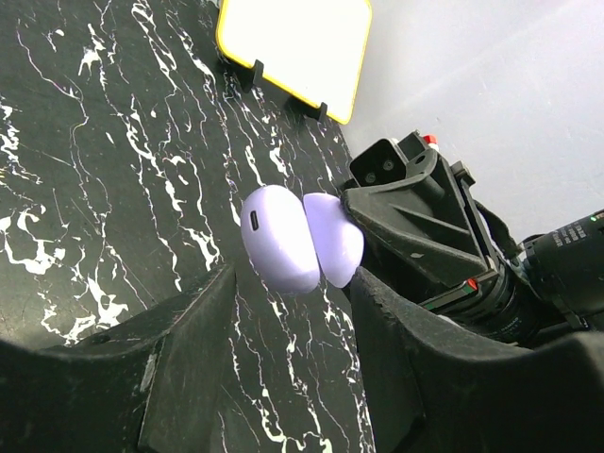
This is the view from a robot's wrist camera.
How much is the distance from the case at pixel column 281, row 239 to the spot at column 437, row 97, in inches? About 23.1 inches
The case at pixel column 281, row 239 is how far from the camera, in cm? About 14.1 centimeters
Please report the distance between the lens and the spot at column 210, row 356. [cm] About 11.0 centimeters
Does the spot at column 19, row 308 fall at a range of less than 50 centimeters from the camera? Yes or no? Yes
